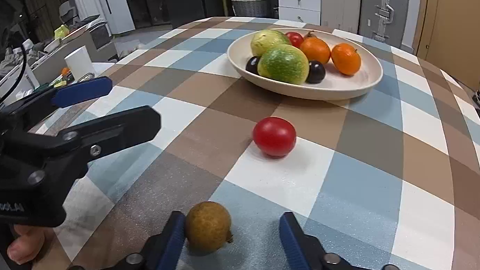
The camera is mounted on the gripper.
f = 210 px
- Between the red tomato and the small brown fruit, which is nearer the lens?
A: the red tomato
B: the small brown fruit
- B: the small brown fruit
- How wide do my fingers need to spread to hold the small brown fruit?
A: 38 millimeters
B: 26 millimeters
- B: 26 millimeters
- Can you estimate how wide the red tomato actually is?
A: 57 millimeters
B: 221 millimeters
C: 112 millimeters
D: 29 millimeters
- D: 29 millimeters
